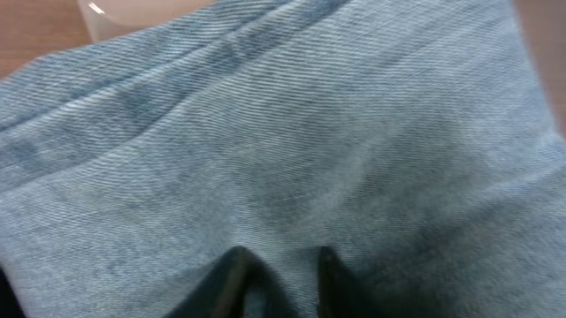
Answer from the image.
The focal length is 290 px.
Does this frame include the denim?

Yes.

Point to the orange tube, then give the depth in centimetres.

Not in view.

